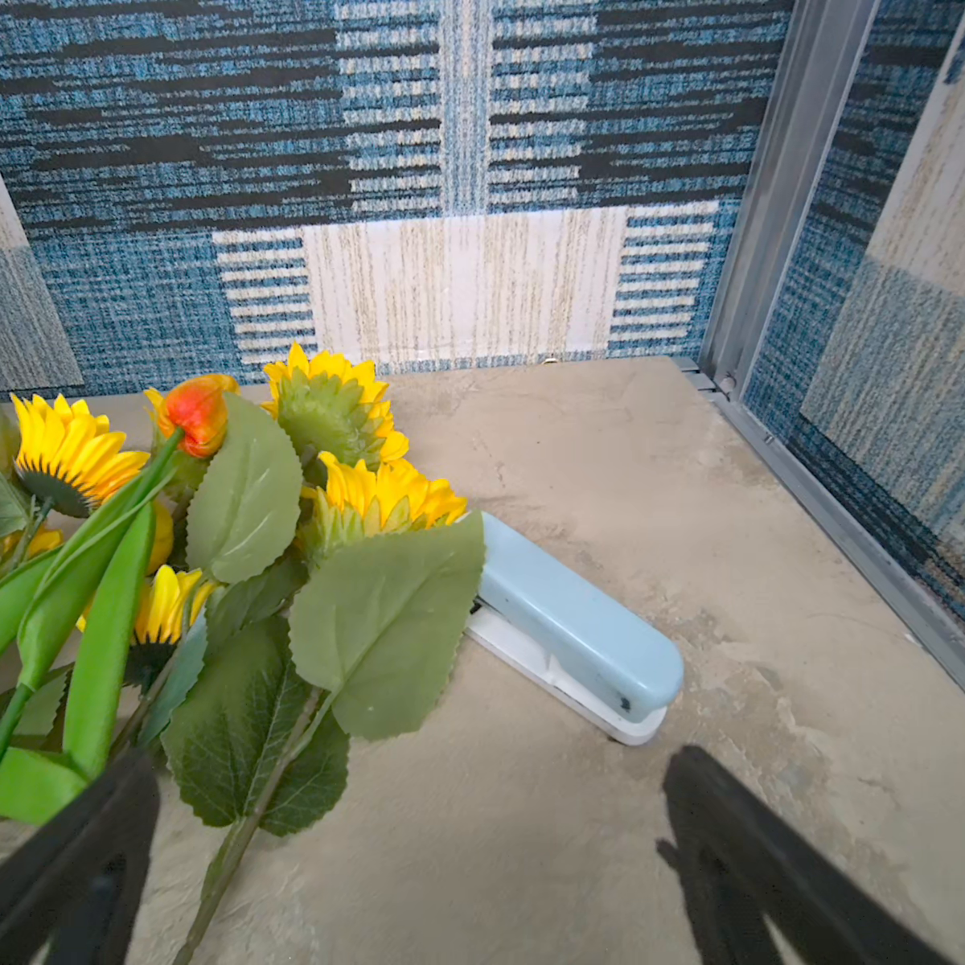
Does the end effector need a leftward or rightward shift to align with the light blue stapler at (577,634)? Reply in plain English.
Relative to the end effector, the light blue stapler at (577,634) falls on the right.

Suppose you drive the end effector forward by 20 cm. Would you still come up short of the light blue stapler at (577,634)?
no

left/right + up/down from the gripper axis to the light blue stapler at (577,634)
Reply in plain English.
The sideways and vertical offset from the gripper's axis to the light blue stapler at (577,634) is 6.2 cm to the right and 5.6 cm down.

